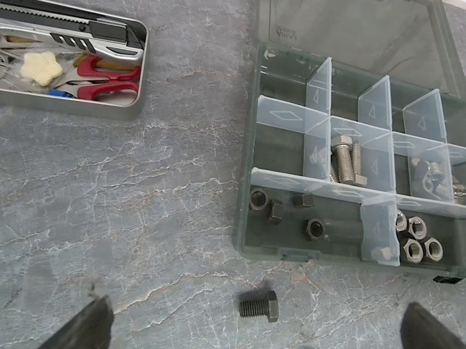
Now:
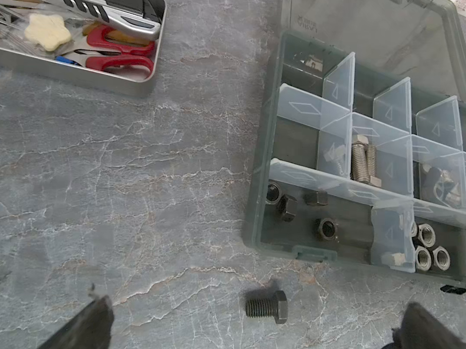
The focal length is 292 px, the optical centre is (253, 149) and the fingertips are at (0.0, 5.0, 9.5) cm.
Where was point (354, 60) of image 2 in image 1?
[331, 65]
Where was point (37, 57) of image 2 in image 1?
[32, 93]
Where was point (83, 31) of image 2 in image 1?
[74, 63]
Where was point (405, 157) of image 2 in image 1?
[388, 154]
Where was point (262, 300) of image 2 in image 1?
[254, 301]
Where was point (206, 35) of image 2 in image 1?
[190, 53]
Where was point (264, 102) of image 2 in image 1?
[248, 113]
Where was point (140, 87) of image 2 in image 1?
[128, 111]
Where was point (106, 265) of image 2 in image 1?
[106, 277]
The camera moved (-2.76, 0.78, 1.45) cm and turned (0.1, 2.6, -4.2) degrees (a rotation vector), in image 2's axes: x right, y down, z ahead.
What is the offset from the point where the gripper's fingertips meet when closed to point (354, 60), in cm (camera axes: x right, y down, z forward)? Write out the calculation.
Match in image 1: (331, 65)
Lens distortion: small
Without the rotation = (331, 65) rotated by (-0.1, -2.6, 4.2) degrees = (323, 72)
Disparity in x = 323 − 354 = -31 px
Pixels from centre = 323 − 253 = 70 px
Depth = (focal length × move right − pixels from centre × move ahead) ÷ disparity = (292 × (-2.76) − 70 × 1.45) ÷ (-31) = (-805.92 − 101.5) ÷ (-31) = -907.42 ÷ (-31) = 29.3 cm
Right of the camera ≈ 10.2 cm
Down from the camera ≈ -8.3 cm
Offset = (right, down, depth) − fingertips = (10.2, -8.3, 29.3) − (0.0, 5.0, 9.5) = (10.2, -13.3, 19.8) cm
Between the fingers? no
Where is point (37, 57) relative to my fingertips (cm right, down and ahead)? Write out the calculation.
Match in image 1: (32, 93)
Lens distortion: small
Without the rotation = (32, 93) rotated by (-0.1, -2.6, 4.2) degrees = (15, 74)
Disparity in x = 15 − 37 = -22 px
Pixels from centre = 15 − 253 = -238 px
Depth = (focal length × move right − pixels from centre × move ahead) ÷ disparity = (292 × (-2.76) − (-238) × 1.45) ÷ (-22) = (-805.92 − (-345.1)) ÷ (-22) = -460.82 ÷ (-22) = 20.9 cm
Right of the camera ≈ -15.5 cm
Down from the camera ≈ -6.3 cm
Offset = (right, down, depth) − fingertips = (-15.5, -6.3, 20.9) − (0.0, 5.0, 9.5) = (-15.5, -11.3, 11.4) cm
Between the fingers? no
